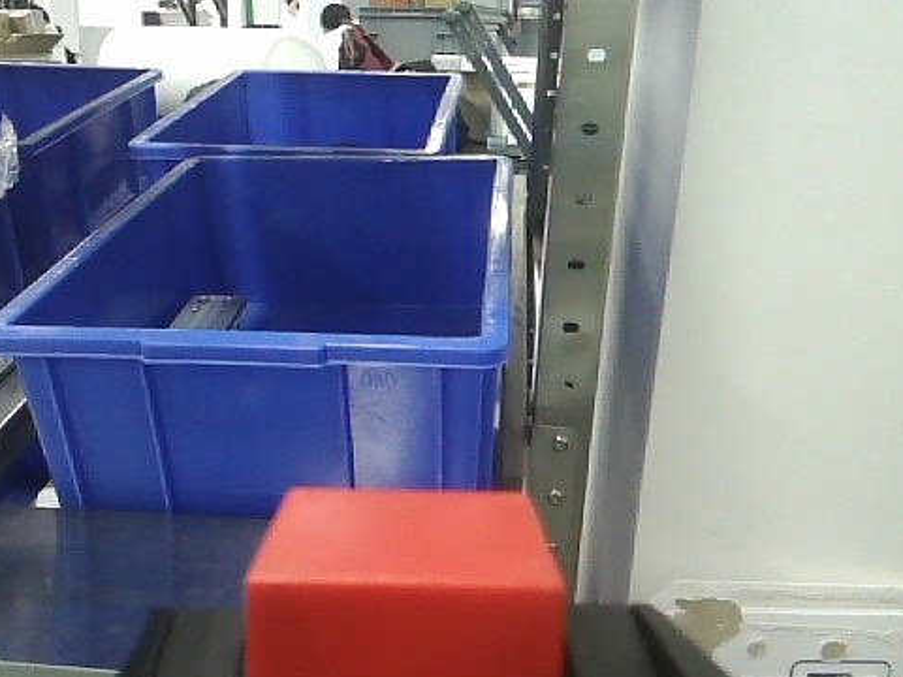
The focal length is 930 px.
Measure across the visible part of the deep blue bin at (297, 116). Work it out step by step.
Physical span ≈ 39.1 cm
Edges: (147, 130), (456, 102)
Apparent span = √((456 - 147)² + (130 - 102)²) = 310 px
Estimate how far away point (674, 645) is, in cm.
9.9
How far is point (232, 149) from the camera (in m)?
1.004
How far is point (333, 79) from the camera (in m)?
1.401
